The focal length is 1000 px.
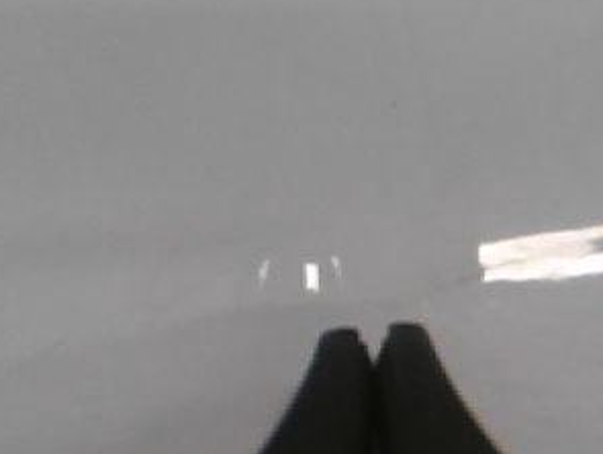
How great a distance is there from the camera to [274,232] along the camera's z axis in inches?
5.89

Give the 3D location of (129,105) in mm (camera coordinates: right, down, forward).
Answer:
(-26, -18, 151)

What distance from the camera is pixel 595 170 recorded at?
14.4cm

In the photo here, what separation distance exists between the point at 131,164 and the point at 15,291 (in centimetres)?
2.5

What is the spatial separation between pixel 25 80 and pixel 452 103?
0.064 m

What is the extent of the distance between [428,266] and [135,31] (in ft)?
0.184

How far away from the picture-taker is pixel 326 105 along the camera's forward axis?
0.148 meters

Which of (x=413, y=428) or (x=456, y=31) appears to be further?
(x=456, y=31)

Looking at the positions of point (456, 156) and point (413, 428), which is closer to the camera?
point (413, 428)

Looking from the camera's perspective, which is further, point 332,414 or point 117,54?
point 117,54

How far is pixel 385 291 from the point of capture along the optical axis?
0.148m

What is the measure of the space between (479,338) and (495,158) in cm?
2.6

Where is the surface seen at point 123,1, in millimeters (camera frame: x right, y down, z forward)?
(-27, -34, 150)

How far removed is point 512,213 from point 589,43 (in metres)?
0.028

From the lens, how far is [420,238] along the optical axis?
0.147 meters

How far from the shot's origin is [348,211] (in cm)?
14.8

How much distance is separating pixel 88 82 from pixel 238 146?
2.4 cm

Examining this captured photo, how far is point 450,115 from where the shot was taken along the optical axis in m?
0.146

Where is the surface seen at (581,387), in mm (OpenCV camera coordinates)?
(41, 23, 146)

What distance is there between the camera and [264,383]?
151mm

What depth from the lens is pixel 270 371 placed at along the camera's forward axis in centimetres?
15.0
